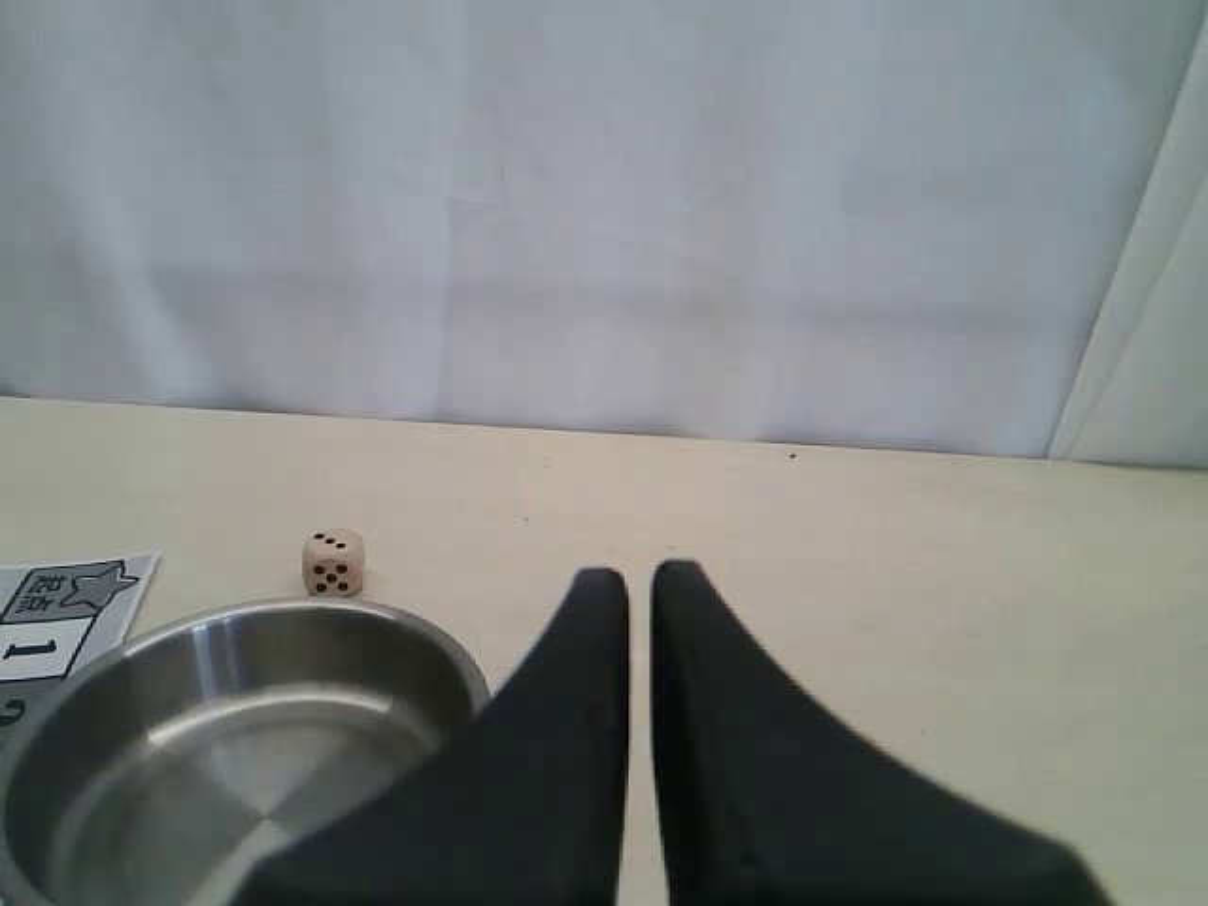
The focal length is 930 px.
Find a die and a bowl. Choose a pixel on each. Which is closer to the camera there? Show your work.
Die: pixel (335, 563), depth ~ 49.6 cm
Bowl: pixel (248, 612), depth ~ 42.7 cm
Comparison: 42.7 < 49.6
Closer to the camera: bowl
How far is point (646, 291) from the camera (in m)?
0.664
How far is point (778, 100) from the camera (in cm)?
59.8
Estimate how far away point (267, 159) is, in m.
0.633
